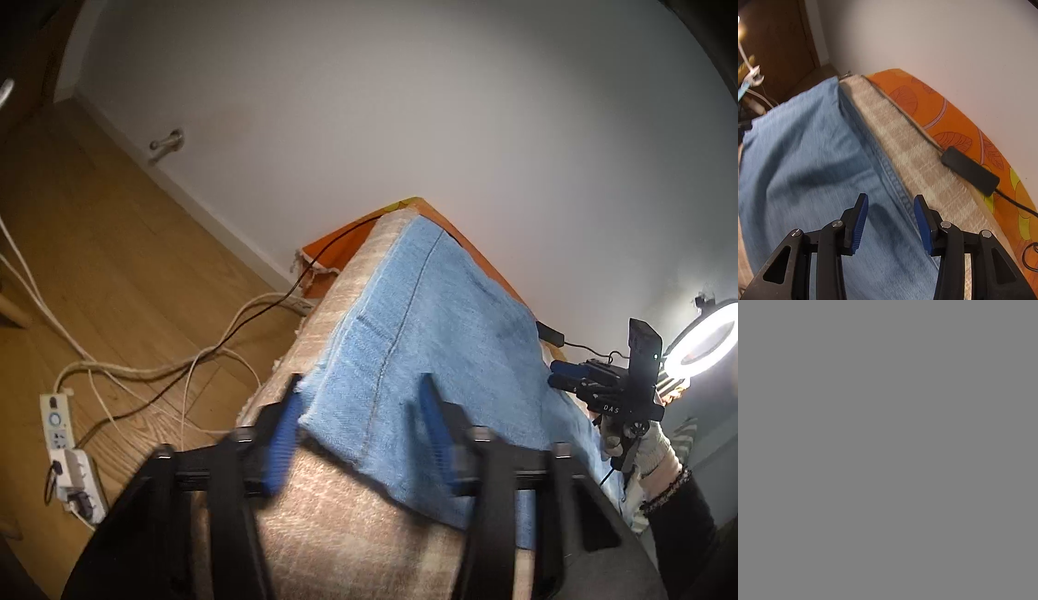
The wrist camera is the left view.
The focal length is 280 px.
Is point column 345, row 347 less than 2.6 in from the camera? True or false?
false

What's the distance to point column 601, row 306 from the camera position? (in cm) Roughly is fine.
I'd estimate 38 cm.

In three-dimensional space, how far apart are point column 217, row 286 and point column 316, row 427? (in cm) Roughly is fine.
Straight line: 47 cm.

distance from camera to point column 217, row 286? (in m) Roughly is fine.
Close to 0.48 m.

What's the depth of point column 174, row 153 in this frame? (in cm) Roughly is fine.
I'd estimate 43 cm.

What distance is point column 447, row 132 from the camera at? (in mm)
Around 321 mm.

